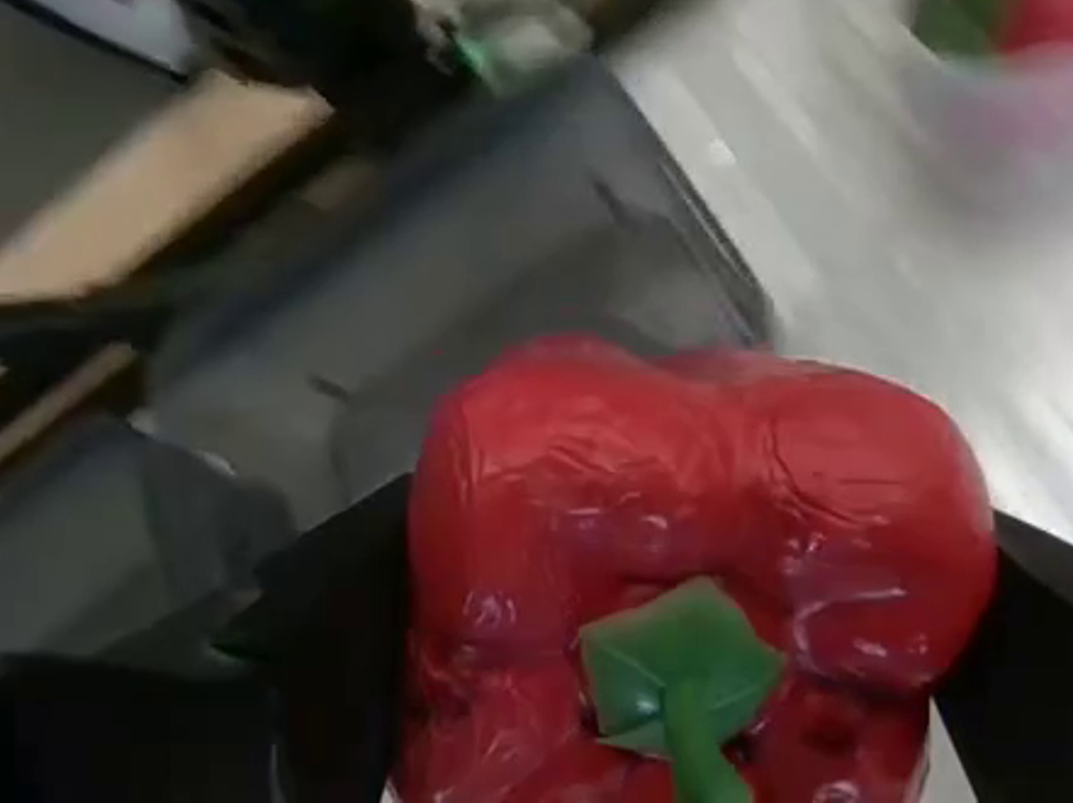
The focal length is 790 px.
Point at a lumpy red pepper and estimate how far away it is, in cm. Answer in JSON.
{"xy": [628, 475], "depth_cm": 7.1}
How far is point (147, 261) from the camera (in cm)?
40.5
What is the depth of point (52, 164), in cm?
202.6
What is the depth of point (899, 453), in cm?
7.4
